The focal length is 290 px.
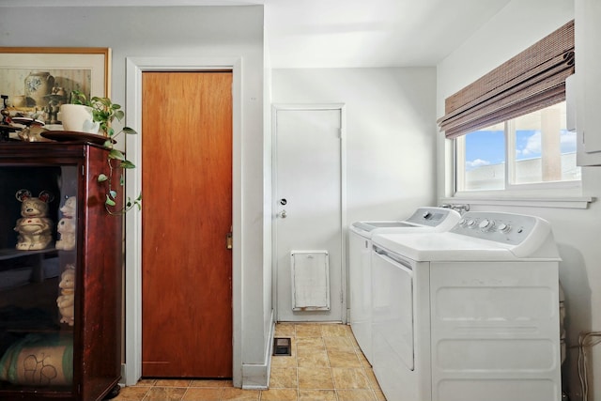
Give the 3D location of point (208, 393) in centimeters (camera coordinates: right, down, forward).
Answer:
(-55, 115, 176)

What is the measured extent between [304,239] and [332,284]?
506mm

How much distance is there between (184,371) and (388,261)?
147 cm

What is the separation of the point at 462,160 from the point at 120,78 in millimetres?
2781

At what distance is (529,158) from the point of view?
194 centimetres

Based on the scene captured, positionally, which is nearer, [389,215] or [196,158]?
[196,158]

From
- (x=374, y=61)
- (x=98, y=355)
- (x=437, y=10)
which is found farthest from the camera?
(x=374, y=61)

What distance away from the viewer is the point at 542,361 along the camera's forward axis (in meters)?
1.32

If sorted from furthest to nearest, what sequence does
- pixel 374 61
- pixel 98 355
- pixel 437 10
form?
pixel 374 61, pixel 437 10, pixel 98 355

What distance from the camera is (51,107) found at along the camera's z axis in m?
1.85

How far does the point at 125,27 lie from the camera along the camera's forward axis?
1.87 metres

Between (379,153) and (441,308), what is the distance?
1.82 metres

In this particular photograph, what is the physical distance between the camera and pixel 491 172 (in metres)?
2.32

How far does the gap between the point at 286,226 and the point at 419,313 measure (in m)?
1.70

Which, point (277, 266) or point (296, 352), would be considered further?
point (277, 266)

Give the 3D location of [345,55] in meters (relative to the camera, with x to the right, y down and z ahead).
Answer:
(0.40, -1.28, 2.61)

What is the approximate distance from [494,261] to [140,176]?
6.60 ft

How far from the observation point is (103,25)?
1.87m

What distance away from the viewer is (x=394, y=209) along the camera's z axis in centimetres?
285

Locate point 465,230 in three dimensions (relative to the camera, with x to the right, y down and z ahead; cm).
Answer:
(100, 18, 179)

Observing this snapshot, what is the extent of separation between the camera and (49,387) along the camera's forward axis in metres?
1.55

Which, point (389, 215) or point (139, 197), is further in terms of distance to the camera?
point (389, 215)

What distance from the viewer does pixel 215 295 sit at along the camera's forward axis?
1894mm
